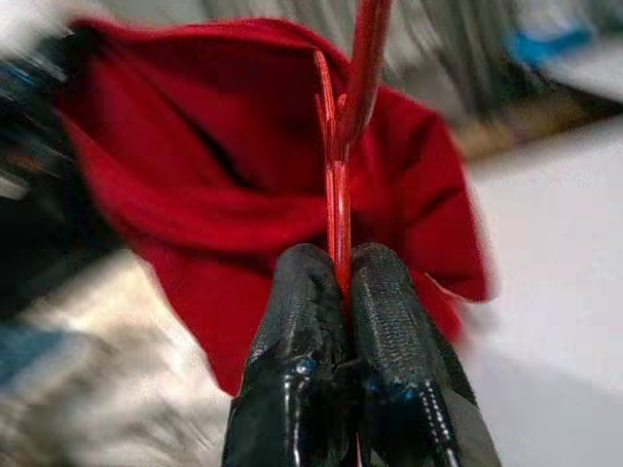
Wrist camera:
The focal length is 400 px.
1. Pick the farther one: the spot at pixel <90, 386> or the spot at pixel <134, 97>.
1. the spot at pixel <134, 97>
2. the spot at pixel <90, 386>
2
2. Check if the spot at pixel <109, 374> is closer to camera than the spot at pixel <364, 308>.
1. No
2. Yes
1
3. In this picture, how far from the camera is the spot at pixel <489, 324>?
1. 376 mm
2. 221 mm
1
